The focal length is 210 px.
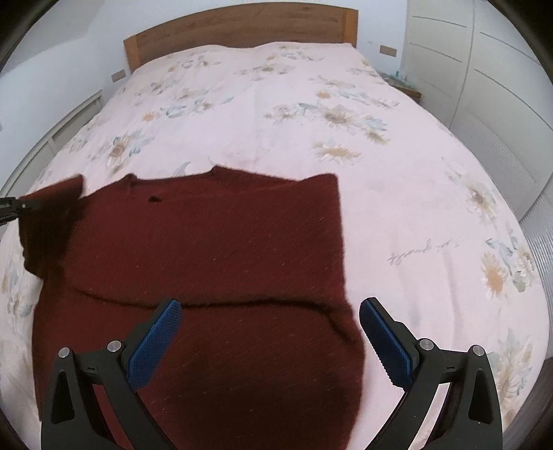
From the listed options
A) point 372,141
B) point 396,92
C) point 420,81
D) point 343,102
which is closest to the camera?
point 372,141

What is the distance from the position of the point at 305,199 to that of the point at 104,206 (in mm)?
339

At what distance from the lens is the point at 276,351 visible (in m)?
0.18

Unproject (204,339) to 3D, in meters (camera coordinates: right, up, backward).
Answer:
(-0.067, -0.100, -0.184)

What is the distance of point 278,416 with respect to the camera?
14.1 cm

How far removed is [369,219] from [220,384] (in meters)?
0.26

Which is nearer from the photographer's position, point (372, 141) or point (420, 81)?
point (372, 141)

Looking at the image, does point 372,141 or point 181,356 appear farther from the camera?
point 372,141

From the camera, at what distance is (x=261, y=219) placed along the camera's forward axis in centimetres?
25.5

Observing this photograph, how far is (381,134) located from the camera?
0.40 m

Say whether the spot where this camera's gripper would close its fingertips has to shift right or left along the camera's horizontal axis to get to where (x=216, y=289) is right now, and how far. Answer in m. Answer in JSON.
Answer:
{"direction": "left", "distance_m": 0.060}

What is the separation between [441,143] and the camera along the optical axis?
405mm

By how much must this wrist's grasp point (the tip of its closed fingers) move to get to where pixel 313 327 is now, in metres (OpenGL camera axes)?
(0.037, -0.049, -0.058)

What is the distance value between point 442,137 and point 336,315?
2.050 feet

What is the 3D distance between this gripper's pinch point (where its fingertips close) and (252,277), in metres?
0.09

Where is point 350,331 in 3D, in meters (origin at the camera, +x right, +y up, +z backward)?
(0.073, -0.089, -0.179)

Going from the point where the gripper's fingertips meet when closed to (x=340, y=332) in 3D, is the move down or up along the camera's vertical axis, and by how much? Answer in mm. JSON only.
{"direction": "down", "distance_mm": 54}

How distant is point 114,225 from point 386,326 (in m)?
0.36

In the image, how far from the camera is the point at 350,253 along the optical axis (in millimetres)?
239

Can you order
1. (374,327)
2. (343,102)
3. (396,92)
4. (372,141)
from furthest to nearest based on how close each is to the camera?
(396,92) > (343,102) > (372,141) > (374,327)

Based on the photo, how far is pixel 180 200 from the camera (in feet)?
0.92

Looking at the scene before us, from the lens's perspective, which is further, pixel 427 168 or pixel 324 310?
pixel 427 168

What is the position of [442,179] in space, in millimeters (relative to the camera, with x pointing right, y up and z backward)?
(333, 114, -312)

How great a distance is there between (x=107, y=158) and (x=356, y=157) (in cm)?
59.4

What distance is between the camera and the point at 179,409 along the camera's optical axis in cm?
14.1

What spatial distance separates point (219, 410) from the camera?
0.473 ft

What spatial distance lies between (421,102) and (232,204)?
6.012 feet
